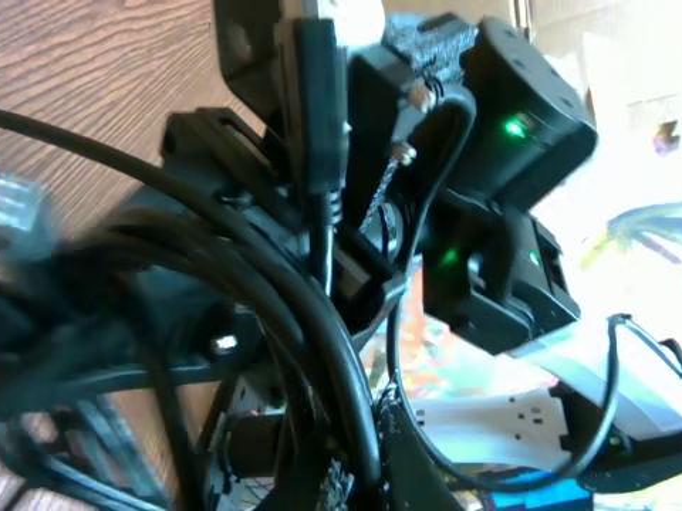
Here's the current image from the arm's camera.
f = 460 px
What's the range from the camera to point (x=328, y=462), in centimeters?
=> 6.6 cm
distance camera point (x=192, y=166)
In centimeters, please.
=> 14.5 cm
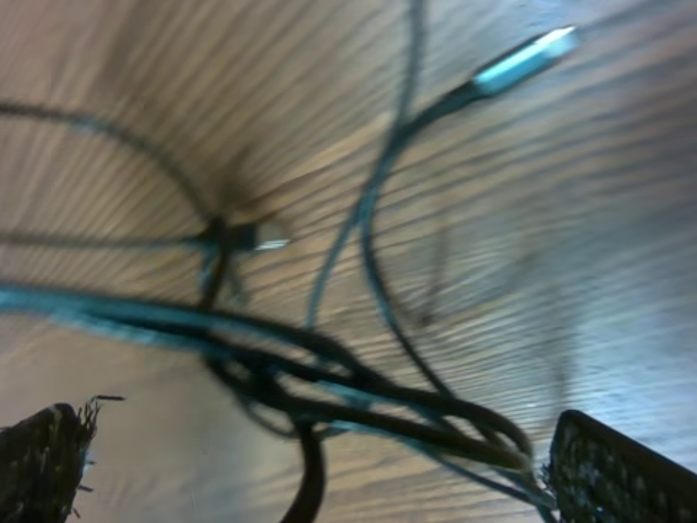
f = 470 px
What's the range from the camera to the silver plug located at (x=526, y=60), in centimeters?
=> 15.7 cm
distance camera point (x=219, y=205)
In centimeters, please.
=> 24.1 cm
